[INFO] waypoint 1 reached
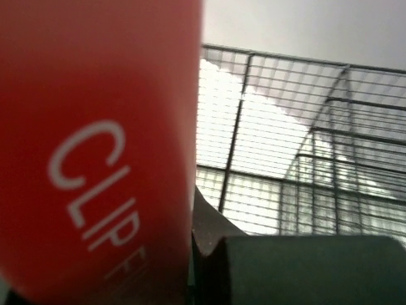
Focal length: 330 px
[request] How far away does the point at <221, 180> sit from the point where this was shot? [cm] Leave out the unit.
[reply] 52.1
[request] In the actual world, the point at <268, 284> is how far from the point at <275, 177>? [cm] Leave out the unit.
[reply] 50.7
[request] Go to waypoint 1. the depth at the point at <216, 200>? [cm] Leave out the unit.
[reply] 50.4
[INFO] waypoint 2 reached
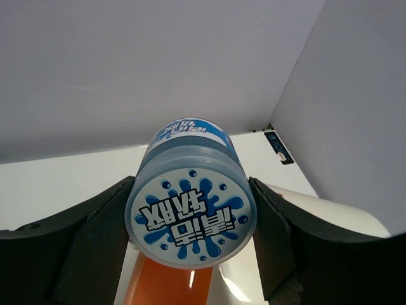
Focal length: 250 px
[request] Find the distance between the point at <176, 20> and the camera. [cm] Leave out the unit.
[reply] 43.1
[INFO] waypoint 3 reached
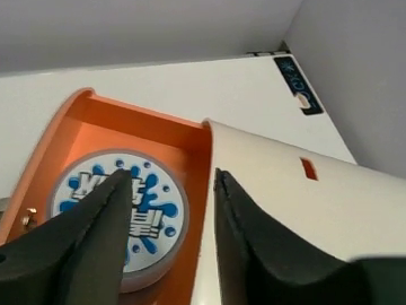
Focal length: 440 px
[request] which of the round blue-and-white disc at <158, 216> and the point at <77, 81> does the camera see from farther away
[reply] point at <77, 81>
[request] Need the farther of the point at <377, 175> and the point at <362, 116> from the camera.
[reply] point at <362, 116>
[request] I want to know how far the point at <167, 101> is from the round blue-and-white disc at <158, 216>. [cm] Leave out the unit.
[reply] 37.7
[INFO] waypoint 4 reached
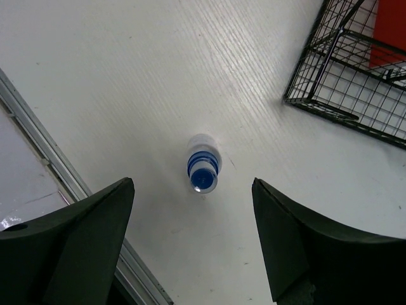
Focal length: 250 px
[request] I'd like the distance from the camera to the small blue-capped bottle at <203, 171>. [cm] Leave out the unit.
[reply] 15.3
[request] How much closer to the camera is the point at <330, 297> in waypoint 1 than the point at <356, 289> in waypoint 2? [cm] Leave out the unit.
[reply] 2.2
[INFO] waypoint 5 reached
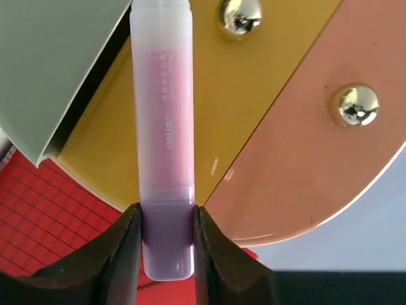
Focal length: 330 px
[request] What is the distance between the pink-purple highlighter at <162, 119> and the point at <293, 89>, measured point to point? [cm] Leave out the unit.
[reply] 8.0
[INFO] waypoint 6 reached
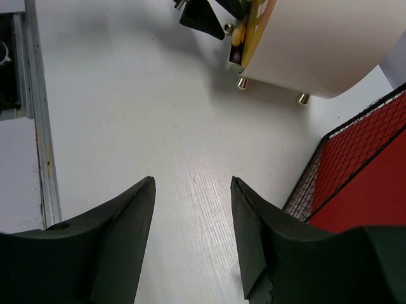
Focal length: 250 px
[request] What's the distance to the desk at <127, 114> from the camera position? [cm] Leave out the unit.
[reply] 43.6
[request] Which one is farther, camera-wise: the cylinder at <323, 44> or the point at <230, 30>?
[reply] point at <230, 30>
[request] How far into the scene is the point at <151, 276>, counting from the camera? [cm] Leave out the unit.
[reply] 35.6
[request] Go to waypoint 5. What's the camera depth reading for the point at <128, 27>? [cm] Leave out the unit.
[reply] 14.8
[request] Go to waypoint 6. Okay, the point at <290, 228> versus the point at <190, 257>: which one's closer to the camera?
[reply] point at <290, 228>
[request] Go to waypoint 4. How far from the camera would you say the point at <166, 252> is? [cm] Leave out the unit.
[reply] 30.3
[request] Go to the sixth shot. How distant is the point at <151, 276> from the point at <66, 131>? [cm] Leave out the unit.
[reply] 26.8
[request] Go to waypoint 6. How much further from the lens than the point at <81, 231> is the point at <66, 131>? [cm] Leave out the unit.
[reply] 34.1
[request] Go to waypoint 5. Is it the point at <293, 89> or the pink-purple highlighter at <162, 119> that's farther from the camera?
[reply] point at <293, 89>
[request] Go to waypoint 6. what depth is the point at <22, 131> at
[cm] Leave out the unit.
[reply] 39.6
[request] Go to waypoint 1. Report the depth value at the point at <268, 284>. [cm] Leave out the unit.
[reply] 3.2
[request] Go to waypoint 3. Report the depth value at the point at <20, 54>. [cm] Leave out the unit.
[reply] 55.9
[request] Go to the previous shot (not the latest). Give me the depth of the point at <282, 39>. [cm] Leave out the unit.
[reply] 16.7
